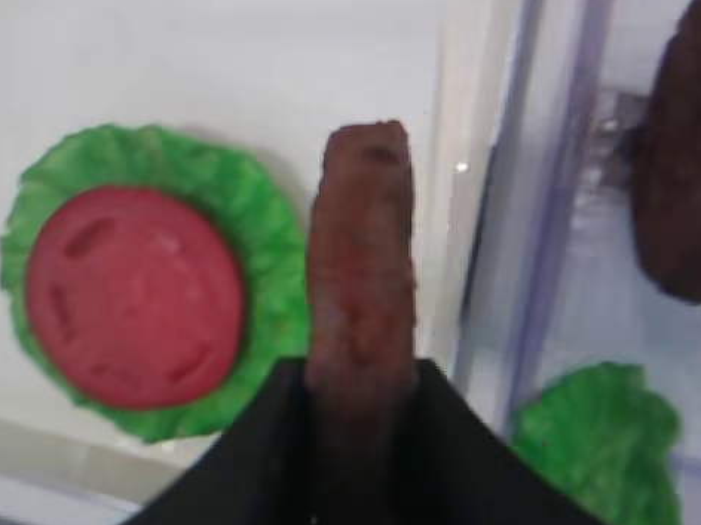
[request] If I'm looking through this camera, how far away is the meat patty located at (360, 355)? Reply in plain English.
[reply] In this image, the depth of the meat patty located at (360, 355) is roughly 9.8cm.
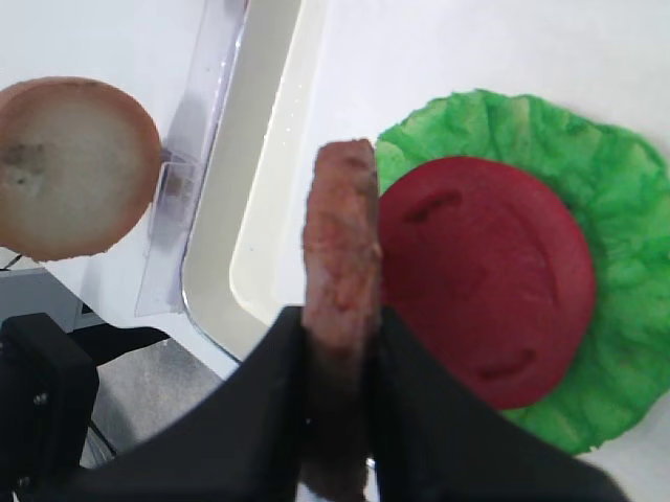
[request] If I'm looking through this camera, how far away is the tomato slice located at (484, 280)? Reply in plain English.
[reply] In this image, the depth of the tomato slice located at (484, 280) is roughly 16.4cm.
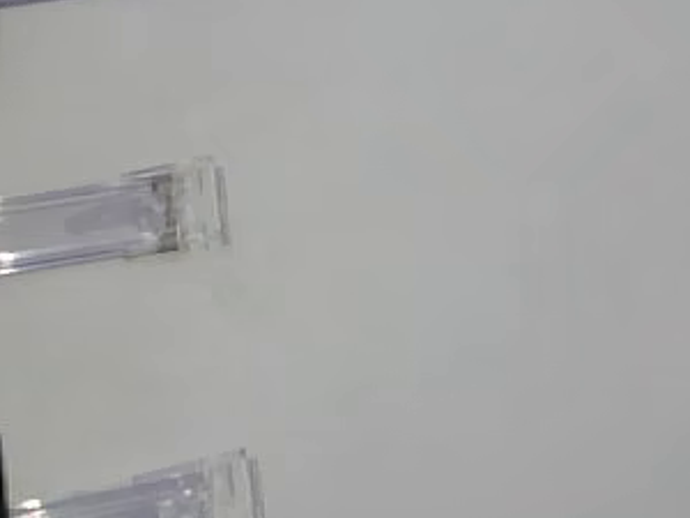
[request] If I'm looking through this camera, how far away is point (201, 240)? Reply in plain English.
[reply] In this image, the depth of point (201, 240) is roughly 40.8cm.
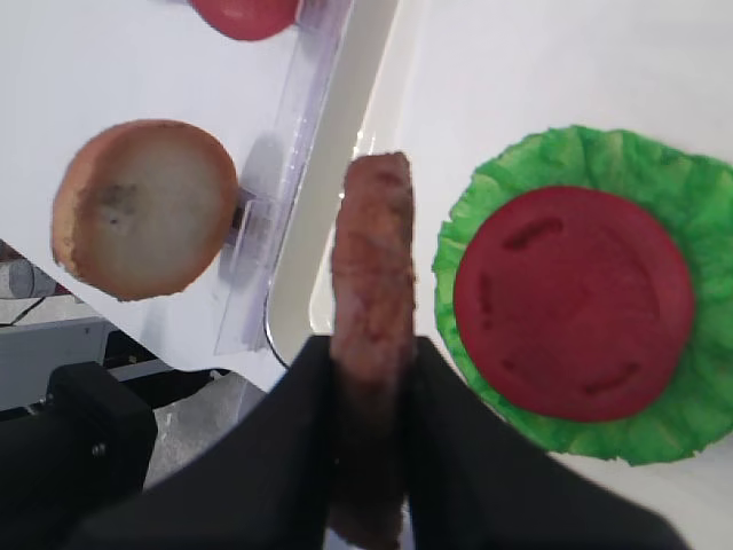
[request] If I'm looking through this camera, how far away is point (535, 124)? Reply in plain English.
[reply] In this image, the depth of point (535, 124) is roughly 23.3cm.
